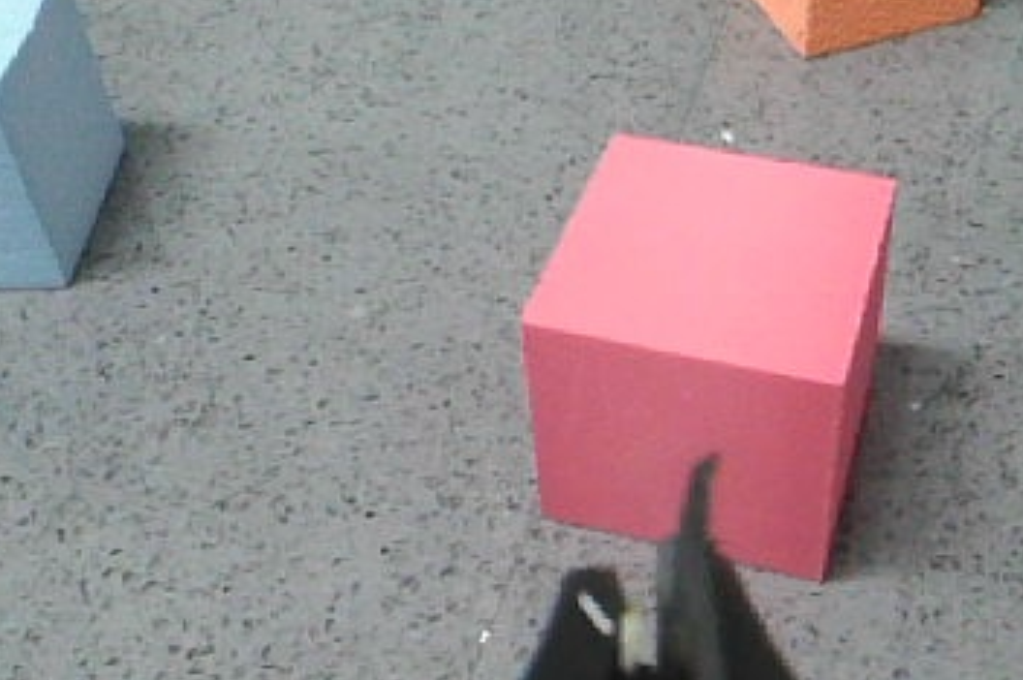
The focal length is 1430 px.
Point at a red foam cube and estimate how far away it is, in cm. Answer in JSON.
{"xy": [701, 315], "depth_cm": 26.6}
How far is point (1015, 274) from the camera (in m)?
0.359
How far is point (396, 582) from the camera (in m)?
0.296
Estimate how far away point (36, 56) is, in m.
0.350
